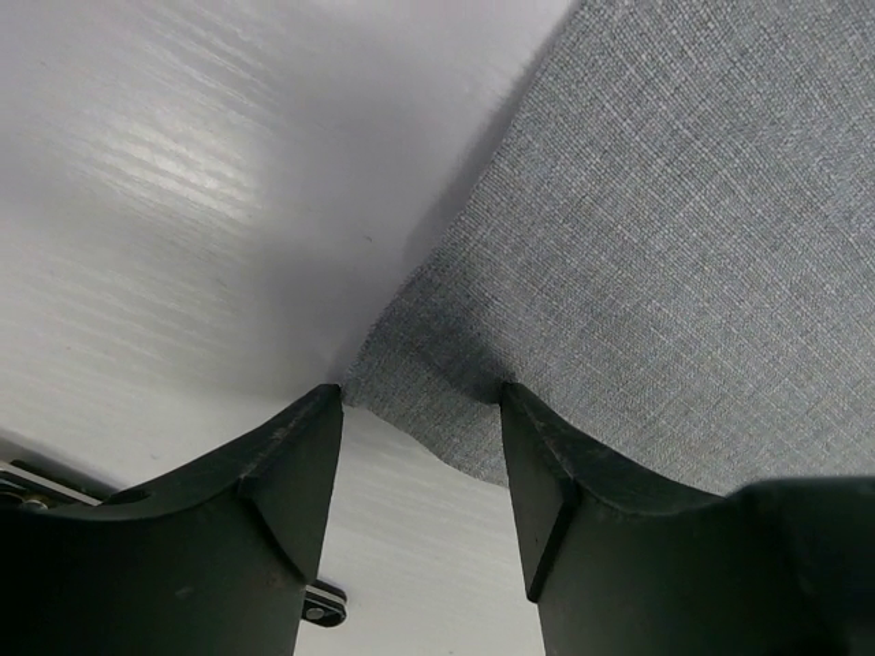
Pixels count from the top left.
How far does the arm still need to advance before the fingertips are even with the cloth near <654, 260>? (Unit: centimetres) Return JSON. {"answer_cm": 2.2}
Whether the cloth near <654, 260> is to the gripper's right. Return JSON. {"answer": true}
